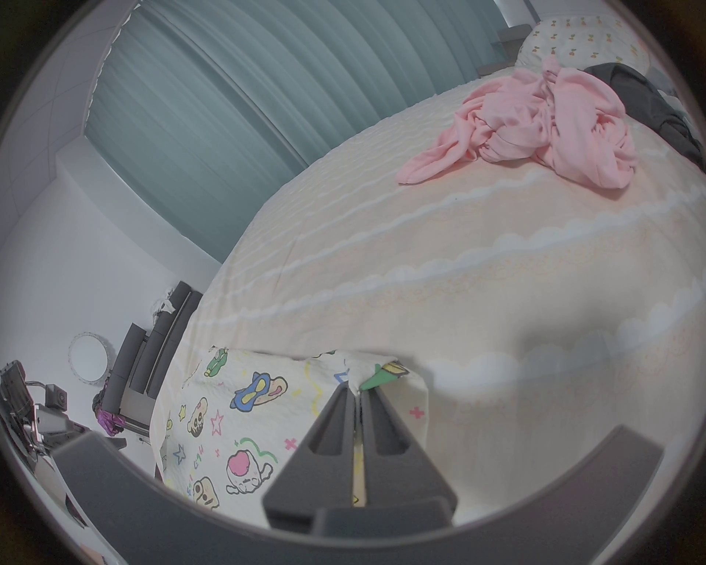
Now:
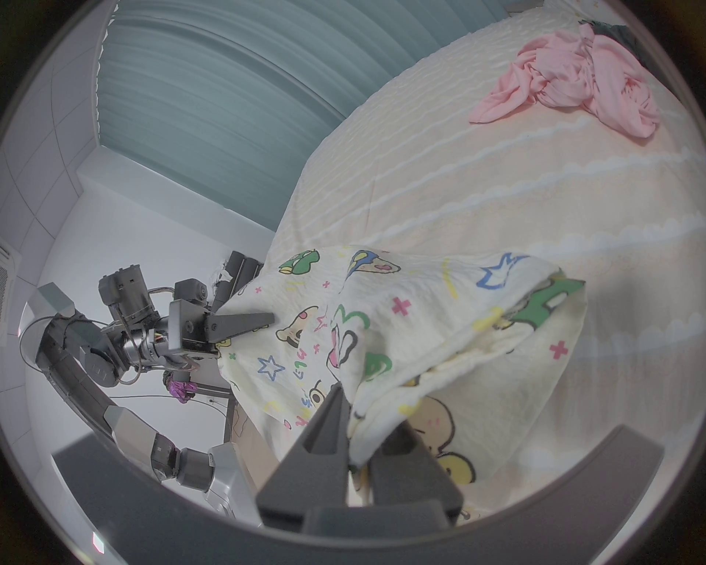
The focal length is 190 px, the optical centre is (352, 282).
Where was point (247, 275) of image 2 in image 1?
[191, 310]
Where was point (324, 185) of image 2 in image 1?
[263, 234]
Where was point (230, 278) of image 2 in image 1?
[172, 310]
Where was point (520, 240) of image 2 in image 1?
[412, 352]
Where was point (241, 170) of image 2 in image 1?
[202, 200]
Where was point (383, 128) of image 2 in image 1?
[326, 183]
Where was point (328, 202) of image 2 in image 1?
[258, 255]
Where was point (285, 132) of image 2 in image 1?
[250, 171]
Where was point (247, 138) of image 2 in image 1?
[213, 169]
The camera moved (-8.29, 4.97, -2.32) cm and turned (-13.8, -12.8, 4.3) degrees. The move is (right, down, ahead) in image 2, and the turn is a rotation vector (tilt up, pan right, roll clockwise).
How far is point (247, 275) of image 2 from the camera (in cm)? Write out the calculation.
Same point in image 1: (191, 310)
Lens distortion: too large to triangulate
Depth ≈ 198.4 cm
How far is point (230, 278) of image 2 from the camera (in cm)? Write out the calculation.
Same point in image 1: (172, 310)
Lens distortion: too large to triangulate
Depth ≈ 184.9 cm
